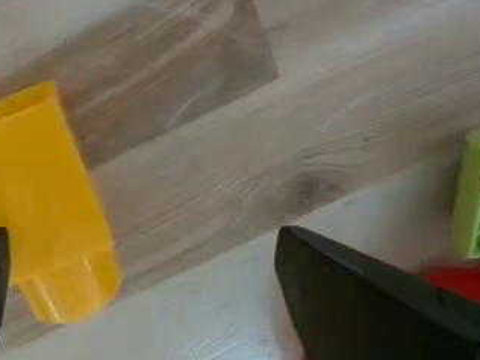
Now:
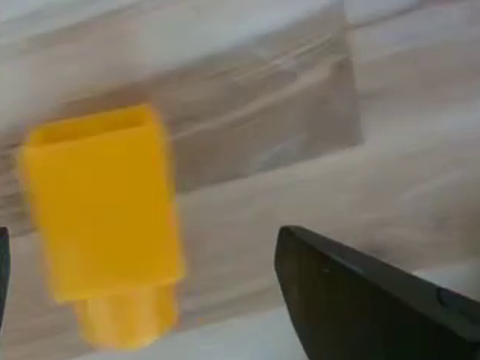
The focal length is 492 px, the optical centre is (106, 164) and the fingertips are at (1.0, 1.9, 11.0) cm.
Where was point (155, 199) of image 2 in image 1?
[71, 172]
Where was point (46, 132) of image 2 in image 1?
out of view
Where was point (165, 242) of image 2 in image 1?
[91, 212]
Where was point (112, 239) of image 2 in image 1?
[36, 220]
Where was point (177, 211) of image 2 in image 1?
[96, 179]
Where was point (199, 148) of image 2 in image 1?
[116, 112]
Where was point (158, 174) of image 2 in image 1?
[68, 148]
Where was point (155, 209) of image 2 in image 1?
[73, 182]
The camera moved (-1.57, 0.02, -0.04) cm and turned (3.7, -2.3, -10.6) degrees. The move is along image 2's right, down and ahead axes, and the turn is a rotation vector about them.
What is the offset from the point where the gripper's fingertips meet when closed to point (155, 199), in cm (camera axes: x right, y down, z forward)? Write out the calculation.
In image 1: (71, 172)
Lens distortion: small
With the camera's turn undone = (71, 172) rotated by (-3.7, 2.3, 10.6) degrees = (87, 199)
Parallax in x = 87 - 155 = -68 px
Pixels from centre = 87 - 106 = -19 px
Depth = (focal length * move right - pixels from centre * move ahead) / parallax = (492 * (-1.57) - (-19) * (-0.04)) / (-68) = (-772.44 - 0.76) / (-68) = -773.2 / (-68) = 11.4 cm
Right of the camera = (x - centre x) * depth / focal length = (155 - 106) * 11.4 / 492 = 1.1 cm
Down from the camera = (y - centre y) * depth / focal length = (199 - 164) * 11.4 / 492 = 0.8 cm
Offset = (right, down, depth) - fingertips = (1.1, 0.8, 11.4) - (1.0, 1.9, 11.0) = (0.1, -1.1, 0.4) cm
Would closing now pinch that exact spot? maybe
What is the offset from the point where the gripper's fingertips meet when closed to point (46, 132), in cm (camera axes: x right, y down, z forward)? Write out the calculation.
In image 1: out of view, so can't triangulate
Depth: about 12.2 cm
Right of the camera = (x - centre x) * depth / focal length = (46 - 106) * 12.2 / 492 = -1.5 cm
Down from the camera = (y - centre y) * depth / focal length = (132 - 164) * 12.2 / 492 = -0.8 cm
Offset = (right, down, depth) - fingertips = (-1.5, -0.8, 12.2) - (1.0, 1.9, 11.0) = (-2.5, -2.7, 1.2) cm
Would closing now pinch that exact spot? no
